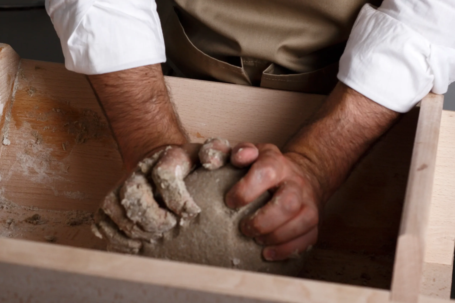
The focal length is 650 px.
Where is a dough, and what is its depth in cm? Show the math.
Position in the image: (217, 229)
Edges: (184, 181), (296, 274)
Span in the image = √((296 − 184)² + (274 − 181)²) = 146 px
True span ≈ 18.0 cm
Distance from the camera = focal length × true span ÷ span in the image = 650 × 18.0 ÷ 146 = 80.1 cm
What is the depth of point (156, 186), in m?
0.807
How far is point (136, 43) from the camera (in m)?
0.968
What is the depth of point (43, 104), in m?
1.068
